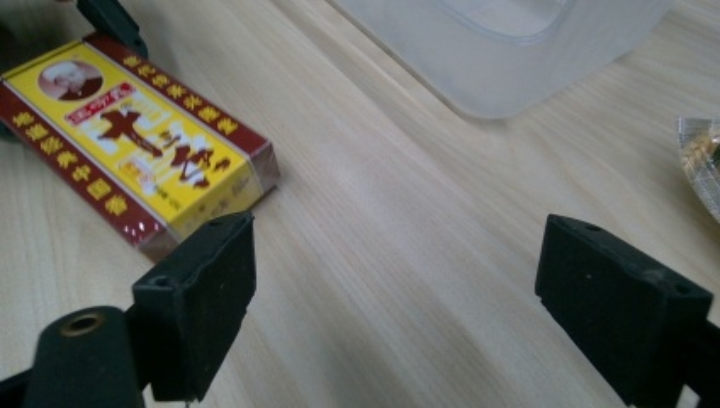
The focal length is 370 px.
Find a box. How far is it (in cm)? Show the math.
Position in the image: (163, 162)
Opposite edges: (78, 193), (182, 83)
Apparent size = sqrt((182 - 78)^2 + (193 - 83)^2) = 151 px
Real size ≈ 6.2 cm
Depth = focal length * real size / apparent size = 370 * 6.2 / 151 = 15.2 cm
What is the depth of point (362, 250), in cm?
14.6
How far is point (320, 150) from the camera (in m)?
0.174
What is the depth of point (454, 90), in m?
0.178
